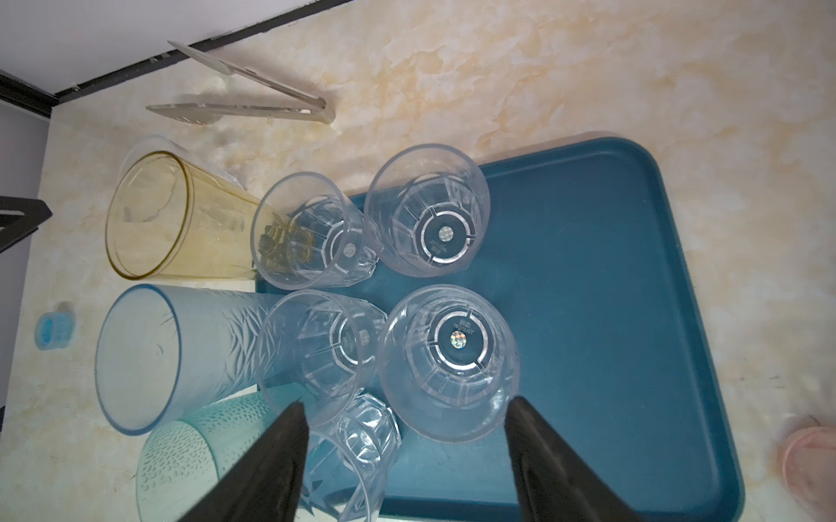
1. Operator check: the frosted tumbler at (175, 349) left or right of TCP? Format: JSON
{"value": "left"}
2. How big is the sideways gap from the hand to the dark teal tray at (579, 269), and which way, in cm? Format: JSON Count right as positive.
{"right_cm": 14.2}
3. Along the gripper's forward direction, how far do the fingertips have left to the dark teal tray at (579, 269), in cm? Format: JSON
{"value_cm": 14.1}
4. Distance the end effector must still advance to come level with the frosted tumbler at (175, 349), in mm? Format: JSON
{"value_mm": 65}
